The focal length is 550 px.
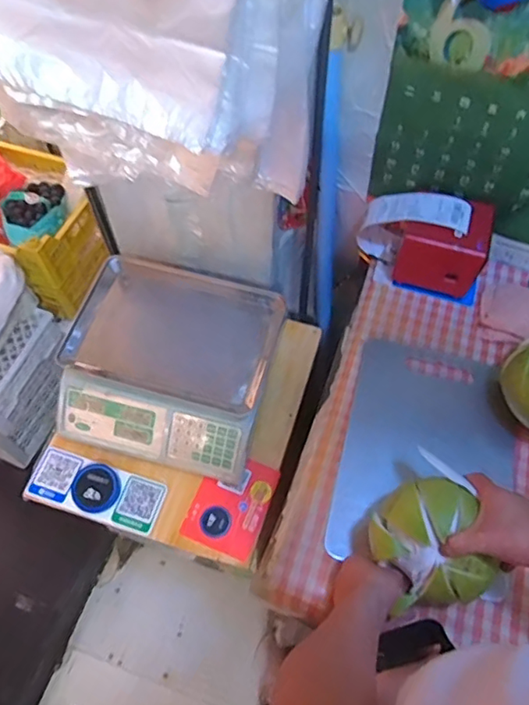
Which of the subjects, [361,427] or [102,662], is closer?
[361,427]

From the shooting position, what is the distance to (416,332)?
34.23 inches

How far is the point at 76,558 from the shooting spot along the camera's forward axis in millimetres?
1471

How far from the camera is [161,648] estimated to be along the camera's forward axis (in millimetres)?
1406

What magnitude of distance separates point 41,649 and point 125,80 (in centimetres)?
137.9

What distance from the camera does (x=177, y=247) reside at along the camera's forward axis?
3.374 feet

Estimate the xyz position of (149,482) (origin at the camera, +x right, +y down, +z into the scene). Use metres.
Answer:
(-0.193, 0.218, 0.920)

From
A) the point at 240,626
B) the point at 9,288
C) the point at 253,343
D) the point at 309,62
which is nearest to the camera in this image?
the point at 309,62

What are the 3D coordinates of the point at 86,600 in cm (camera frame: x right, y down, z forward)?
(-46.6, 65.2, 143.8)

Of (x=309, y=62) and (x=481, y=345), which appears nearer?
(x=309, y=62)

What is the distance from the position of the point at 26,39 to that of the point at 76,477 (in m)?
0.64

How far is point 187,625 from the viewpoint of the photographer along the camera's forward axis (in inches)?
56.54

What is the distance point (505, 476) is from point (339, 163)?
1.755ft

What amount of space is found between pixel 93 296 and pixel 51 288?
0.12m

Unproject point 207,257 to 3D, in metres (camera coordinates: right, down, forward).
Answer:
(-0.108, -0.180, 1.043)

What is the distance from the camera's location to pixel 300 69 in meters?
0.62

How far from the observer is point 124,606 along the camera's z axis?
1.44 meters

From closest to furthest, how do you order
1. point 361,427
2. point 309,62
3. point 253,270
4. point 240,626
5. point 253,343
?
point 309,62
point 361,427
point 253,343
point 253,270
point 240,626

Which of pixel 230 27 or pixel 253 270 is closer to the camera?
pixel 230 27

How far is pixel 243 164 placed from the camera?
2.282 ft

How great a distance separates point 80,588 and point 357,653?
1.17 meters

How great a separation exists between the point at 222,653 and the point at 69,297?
0.94 meters

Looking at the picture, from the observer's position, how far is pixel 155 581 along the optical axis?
1475mm
